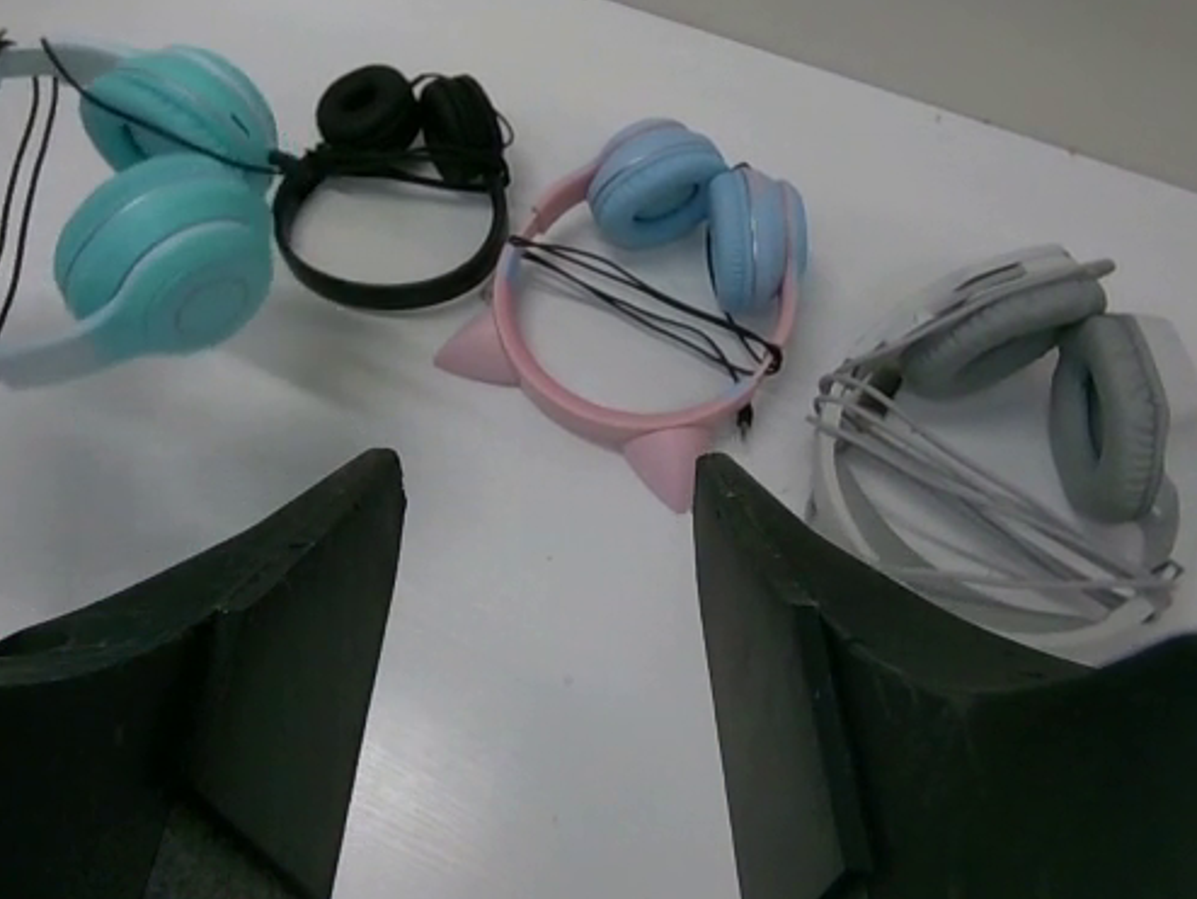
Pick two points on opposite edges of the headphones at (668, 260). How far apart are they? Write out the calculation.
True size ~ 18.5 cm
Edges: (567, 427), (725, 166)
Size in the image = sqrt((725 - 567)**2 + (427 - 166)**2) = 305 px
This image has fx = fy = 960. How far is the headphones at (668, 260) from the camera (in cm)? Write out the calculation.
Distance from the camera = focal length * true size / size in the image = 960 * 18.5 / 305 = 58.2 cm
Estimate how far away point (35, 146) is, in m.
0.640
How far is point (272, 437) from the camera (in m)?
0.532
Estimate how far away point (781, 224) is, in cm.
54.3
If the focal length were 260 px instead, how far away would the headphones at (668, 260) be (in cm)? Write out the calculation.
Distance from the camera = focal length * true size / size in the image = 260 * 18.5 / 305 = 15.8 cm
